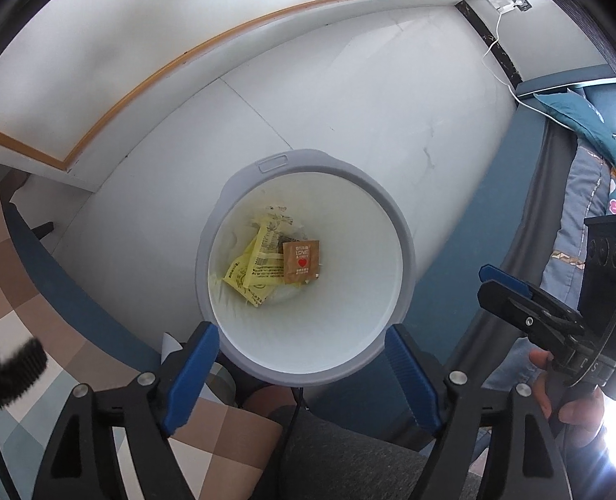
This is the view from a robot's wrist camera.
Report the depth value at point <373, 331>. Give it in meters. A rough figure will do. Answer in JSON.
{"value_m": 0.24}
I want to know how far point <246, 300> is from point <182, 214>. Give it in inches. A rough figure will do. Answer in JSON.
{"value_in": 7}
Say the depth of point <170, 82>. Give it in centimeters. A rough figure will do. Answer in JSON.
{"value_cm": 26}
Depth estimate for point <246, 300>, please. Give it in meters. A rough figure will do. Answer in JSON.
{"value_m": 0.38}
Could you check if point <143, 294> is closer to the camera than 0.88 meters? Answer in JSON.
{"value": true}
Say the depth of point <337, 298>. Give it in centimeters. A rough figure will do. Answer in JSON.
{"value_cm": 33}
